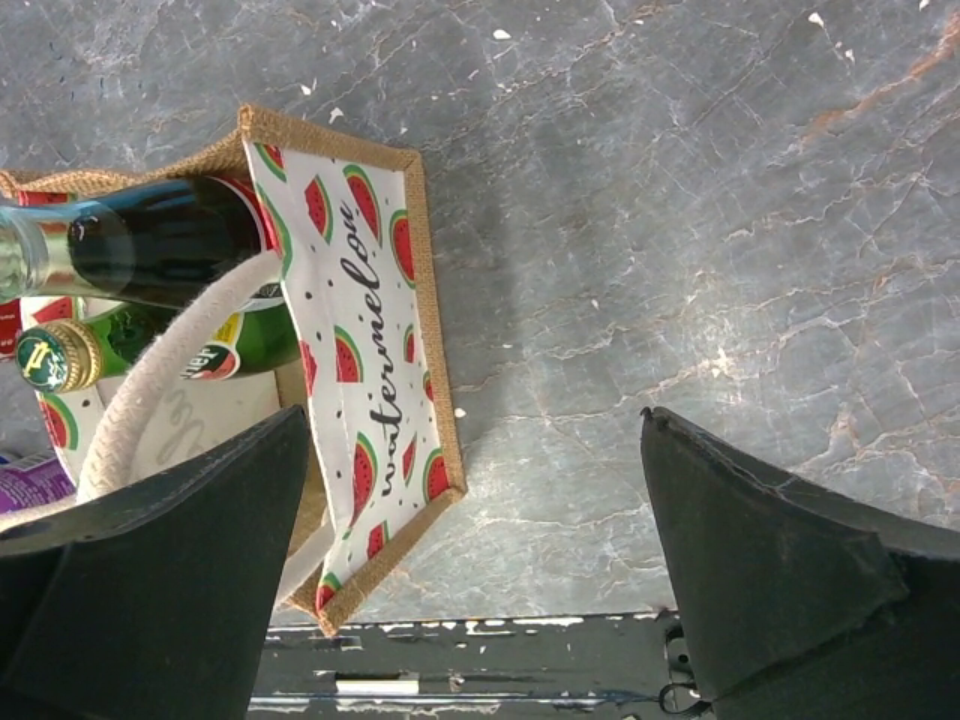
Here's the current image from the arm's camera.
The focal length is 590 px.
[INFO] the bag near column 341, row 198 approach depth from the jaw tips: 15.5 cm.
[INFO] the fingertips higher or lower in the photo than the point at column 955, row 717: Higher.
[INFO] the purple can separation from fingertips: 37.7 cm.
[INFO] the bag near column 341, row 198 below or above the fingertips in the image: Above.
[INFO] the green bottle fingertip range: 16.7 cm.
